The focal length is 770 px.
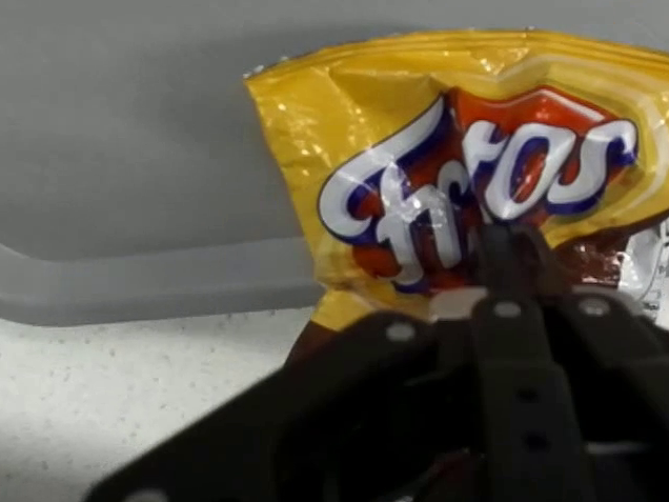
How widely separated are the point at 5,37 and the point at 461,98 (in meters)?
0.169

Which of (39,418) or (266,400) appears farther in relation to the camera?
(39,418)

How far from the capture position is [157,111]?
262 millimetres

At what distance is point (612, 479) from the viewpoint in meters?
0.091

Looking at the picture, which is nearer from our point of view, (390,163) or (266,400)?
(266,400)

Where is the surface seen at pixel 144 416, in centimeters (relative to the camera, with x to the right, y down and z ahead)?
(-8.2, 7.1, 34.3)

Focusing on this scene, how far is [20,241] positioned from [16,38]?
0.081 m

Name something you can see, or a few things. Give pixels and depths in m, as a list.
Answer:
- gray tray (107, 32): 0.249 m

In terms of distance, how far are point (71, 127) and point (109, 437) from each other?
5.88 inches

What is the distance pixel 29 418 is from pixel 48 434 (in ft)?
0.036

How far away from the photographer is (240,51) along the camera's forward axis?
9.69 inches

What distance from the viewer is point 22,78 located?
0.861 ft

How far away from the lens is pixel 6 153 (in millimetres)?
279

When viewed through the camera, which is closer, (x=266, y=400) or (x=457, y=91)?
(x=266, y=400)

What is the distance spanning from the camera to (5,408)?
35.1 centimetres

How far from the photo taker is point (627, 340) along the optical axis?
0.114m

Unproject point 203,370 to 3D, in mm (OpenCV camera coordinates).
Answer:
(-54, 49, 324)

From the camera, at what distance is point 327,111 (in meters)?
0.177
